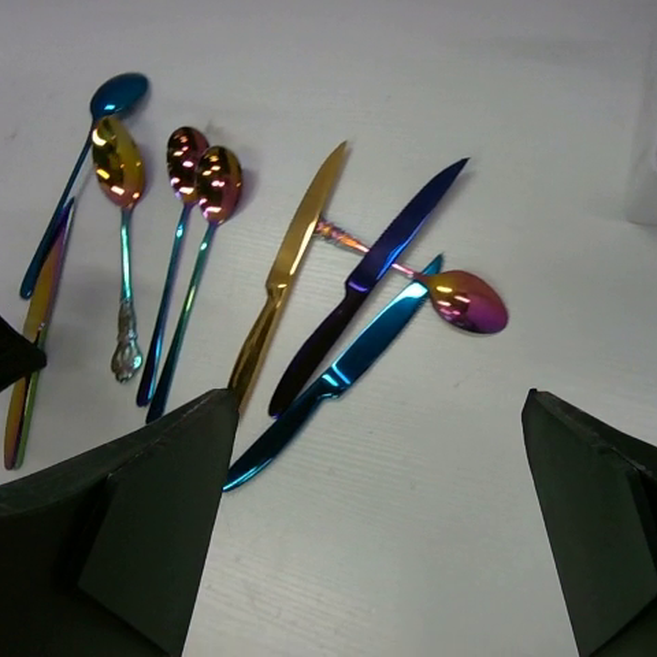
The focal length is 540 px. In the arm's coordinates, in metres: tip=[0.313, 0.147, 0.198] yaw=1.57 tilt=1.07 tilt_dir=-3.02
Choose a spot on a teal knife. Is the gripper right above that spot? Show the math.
Teal knife: at (340, 370)
Where the gripper would land: (447, 421)
Offset right in the picture ≈ -0.069 m
Offset up in the picture ≈ 0.034 m
Picture right, in the arm's axes = (cos(yaw), sin(yaw)) = (cos(1.57), sin(1.57)) = (0.001, 1.000)
Picture up, in the arm's axes = (-sin(yaw), cos(yaw)) = (-1.000, 0.001)
Move = offset right · picture right + offset up · picture up = -0.069 · (0.001, 1.000) + 0.034 · (-1.000, 0.001) = (-0.034, -0.069) m
New position = tip + move = (0.313, 0.147) + (-0.034, -0.069) = (0.279, 0.078) m
Distance to move = √((-0.034)² + (-0.069)²) = 0.077 m
Lined up (within 0.02 m)? 0.077 ≥ 0.02, so no
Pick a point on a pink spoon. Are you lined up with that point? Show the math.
Pink spoon: at (467, 301)
Where the gripper would land: (447, 421)
Offset right in the picture ≈ 0.016 m
Offset up in the picture ≈ 0.074 m
Picture right, in the arm's axes = (cos(yaw), sin(yaw)) = (cos(1.57), sin(1.57)) = (0.001, 1.000)
Picture up, in the arm's axes = (-sin(yaw), cos(yaw)) = (-1.000, 0.001)
Move = offset right · picture right + offset up · picture up = 0.016 · (0.001, 1.000) + 0.074 · (-1.000, 0.001) = (-0.074, 0.016) m
New position = tip + move = (0.313, 0.147) + (-0.074, 0.016) = (0.239, 0.163) m
Distance to move = √((-0.074)² + 0.016²) = 0.076 m
Lined up (within 0.02 m)? 0.076 ≥ 0.02, so no
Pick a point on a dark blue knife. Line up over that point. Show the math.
Dark blue knife: at (381, 262)
Where the gripper would land: (447, 421)
Offset right in the picture ≈ -0.040 m
Offset up in the picture ≈ 0.105 m
Picture right, in the arm's axes = (cos(yaw), sin(yaw)) = (cos(1.57), sin(1.57)) = (0.001, 1.000)
Picture up, in the arm's axes = (-sin(yaw), cos(yaw)) = (-1.000, 0.001)
Move = offset right · picture right + offset up · picture up = -0.040 · (0.001, 1.000) + 0.105 · (-1.000, 0.001) = (-0.105, -0.040) m
New position = tip + move = (0.313, 0.147) + (-0.105, -0.040) = (0.208, 0.107) m
Distance to move = √((-0.105)² + (-0.040)²) = 0.112 m
Lined up to begin with (within 0.02 m)? 0.112 ≥ 0.02, so no
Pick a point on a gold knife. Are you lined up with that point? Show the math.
Gold knife: at (292, 262)
Where the gripper would land: (447, 421)
Offset right in the picture ≈ -0.105 m
Offset up in the picture ≈ 0.111 m
Picture right, in the arm's axes = (cos(yaw), sin(yaw)) = (cos(1.57), sin(1.57)) = (0.001, 1.000)
Picture up, in the arm's axes = (-sin(yaw), cos(yaw)) = (-1.000, 0.001)
Move = offset right · picture right + offset up · picture up = -0.105 · (0.001, 1.000) + 0.111 · (-1.000, 0.001) = (-0.111, -0.105) m
New position = tip + move = (0.313, 0.147) + (-0.111, -0.105) = (0.202, 0.042) m
Distance to move = √((-0.111)² + (-0.105)²) = 0.153 m
Lined up (within 0.02 m)? 0.153 ≥ 0.02, so no
